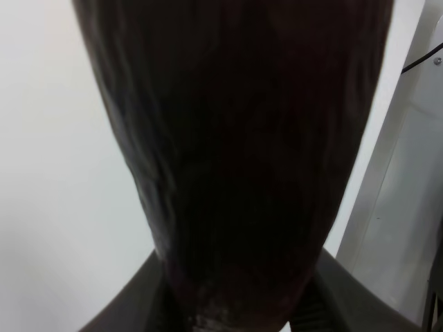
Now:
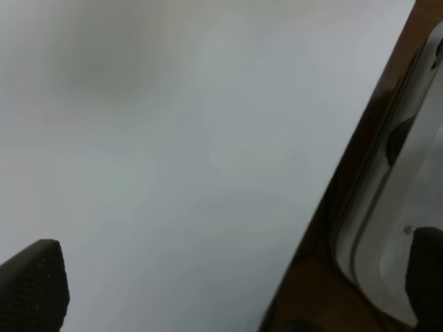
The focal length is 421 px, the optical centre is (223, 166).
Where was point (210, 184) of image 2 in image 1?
out of view
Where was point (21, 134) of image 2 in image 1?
out of view
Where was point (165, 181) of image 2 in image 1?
out of view
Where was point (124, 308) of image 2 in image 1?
out of view
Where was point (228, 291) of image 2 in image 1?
out of view
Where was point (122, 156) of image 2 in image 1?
out of view
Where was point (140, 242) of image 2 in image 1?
out of view
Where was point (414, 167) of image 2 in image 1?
[360, 228]
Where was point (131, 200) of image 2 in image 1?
out of view
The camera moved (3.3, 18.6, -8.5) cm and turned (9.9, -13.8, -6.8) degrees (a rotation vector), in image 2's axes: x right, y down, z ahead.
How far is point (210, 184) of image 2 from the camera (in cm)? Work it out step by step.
Match in image 1: out of view, so can't triangulate
Depth by eye ≈ 37.0 cm
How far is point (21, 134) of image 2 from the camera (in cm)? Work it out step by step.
Match in image 1: out of view, so can't triangulate
Depth by eye ≈ 39.2 cm
